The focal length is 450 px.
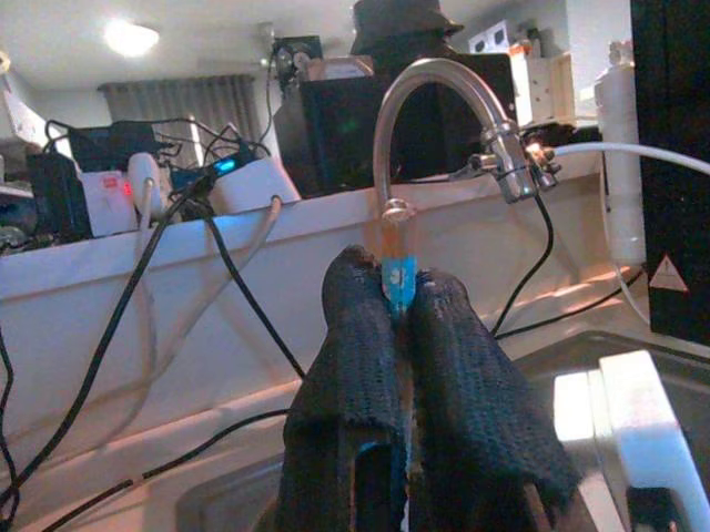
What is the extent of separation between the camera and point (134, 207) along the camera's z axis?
458mm

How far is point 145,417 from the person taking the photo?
17.60 inches

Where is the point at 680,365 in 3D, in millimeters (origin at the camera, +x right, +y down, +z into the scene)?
(353, 99, 488)

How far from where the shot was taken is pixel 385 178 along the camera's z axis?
0.464 m

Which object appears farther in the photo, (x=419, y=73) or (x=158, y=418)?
(x=158, y=418)

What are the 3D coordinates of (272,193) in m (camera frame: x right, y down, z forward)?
(-0.081, -0.077, 0.436)

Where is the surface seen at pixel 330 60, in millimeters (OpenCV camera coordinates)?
(-35, -276, 581)

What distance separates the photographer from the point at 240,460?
440 mm

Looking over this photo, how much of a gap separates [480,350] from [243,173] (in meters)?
0.388

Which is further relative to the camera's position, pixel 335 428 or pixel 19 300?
pixel 19 300

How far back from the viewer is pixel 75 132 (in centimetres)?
43.5

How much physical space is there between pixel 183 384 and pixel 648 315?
578mm

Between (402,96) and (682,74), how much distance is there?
303mm

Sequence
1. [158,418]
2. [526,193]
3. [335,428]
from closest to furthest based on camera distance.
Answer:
[335,428]
[526,193]
[158,418]

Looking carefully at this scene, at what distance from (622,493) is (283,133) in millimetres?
621

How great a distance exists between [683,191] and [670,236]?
5.4 cm

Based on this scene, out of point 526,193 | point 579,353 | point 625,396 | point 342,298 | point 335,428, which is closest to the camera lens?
point 335,428

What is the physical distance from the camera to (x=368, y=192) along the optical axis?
0.496m

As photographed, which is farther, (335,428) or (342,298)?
(342,298)

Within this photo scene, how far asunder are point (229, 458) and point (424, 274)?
16.48 inches

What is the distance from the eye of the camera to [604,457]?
0.104 m

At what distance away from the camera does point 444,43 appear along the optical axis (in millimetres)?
631

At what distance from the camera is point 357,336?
0.072 metres
